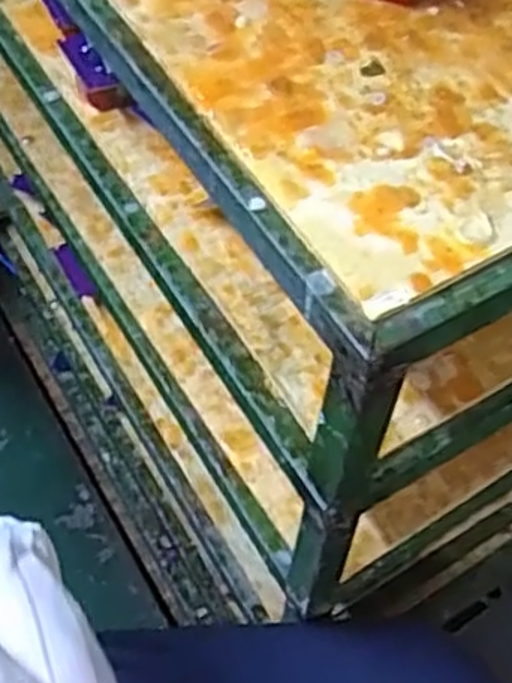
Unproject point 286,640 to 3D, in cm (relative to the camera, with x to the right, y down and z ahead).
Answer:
(1.7, 15.8, 49.5)

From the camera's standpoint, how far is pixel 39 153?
681mm

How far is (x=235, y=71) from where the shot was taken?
0.37 metres

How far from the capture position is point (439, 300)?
309mm

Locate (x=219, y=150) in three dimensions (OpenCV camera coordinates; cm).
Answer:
(-1.5, -7.7, 34.8)

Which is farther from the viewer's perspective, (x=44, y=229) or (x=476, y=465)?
(x=44, y=229)

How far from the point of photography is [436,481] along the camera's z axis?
0.53 metres

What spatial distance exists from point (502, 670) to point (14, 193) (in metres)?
0.74

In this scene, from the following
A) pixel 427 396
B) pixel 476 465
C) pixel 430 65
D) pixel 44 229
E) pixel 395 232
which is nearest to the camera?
pixel 395 232

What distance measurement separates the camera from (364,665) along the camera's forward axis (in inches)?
18.95

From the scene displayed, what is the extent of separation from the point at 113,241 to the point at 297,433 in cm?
26.4

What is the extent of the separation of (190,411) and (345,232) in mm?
266

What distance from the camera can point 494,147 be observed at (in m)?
0.34

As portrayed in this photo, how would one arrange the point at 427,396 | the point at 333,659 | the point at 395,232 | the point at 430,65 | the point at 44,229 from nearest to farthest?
the point at 395,232 < the point at 430,65 < the point at 427,396 < the point at 333,659 < the point at 44,229

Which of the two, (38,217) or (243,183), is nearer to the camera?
(243,183)

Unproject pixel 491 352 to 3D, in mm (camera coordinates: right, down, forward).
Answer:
(118, 5, 443)

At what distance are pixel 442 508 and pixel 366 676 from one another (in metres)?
0.10

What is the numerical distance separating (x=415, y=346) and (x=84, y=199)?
41.4 cm

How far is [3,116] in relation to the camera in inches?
27.79

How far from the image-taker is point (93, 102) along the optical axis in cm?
53.1

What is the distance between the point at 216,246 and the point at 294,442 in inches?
4.71

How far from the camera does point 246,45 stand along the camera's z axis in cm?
37.7

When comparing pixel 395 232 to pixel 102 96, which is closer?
pixel 395 232
